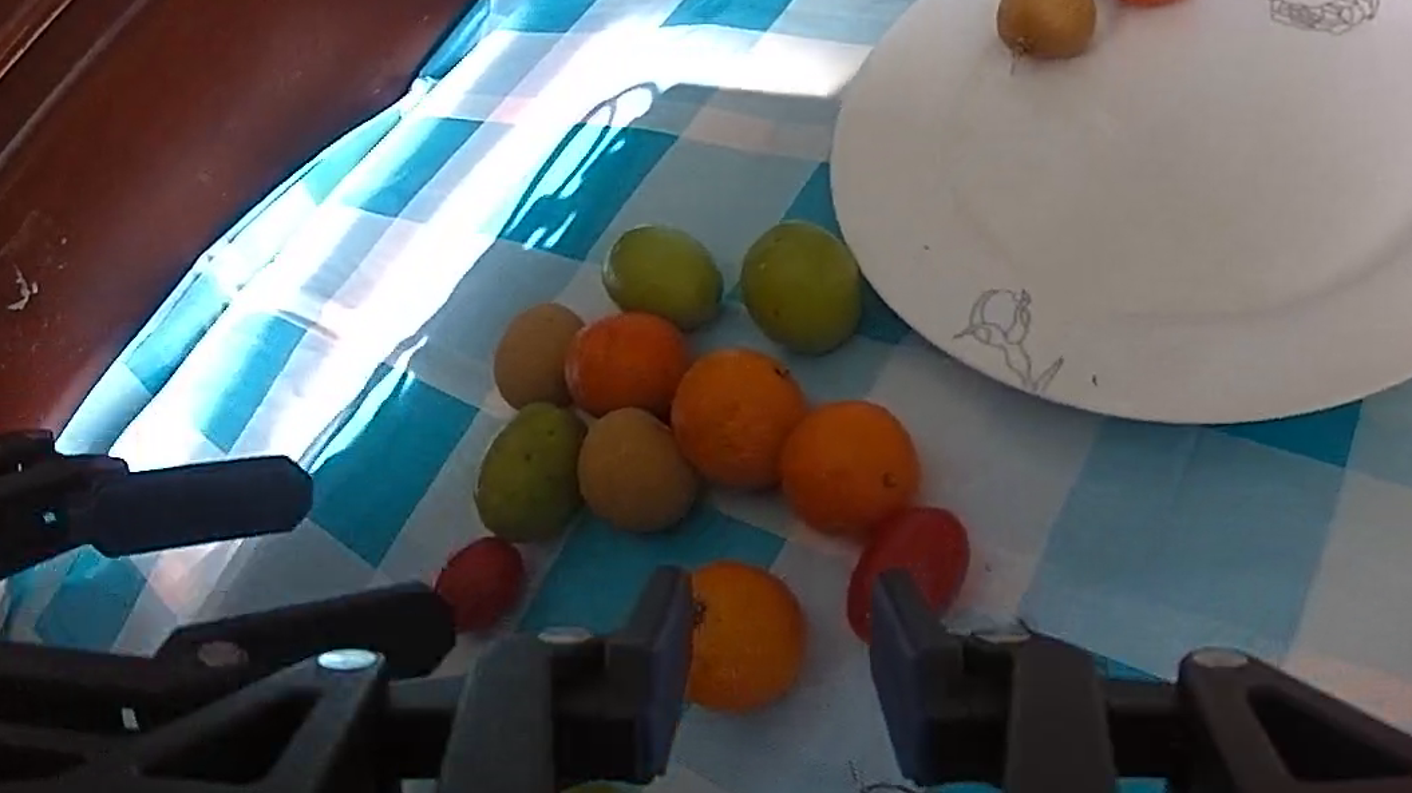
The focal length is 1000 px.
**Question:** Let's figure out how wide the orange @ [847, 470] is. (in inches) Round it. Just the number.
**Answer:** 1

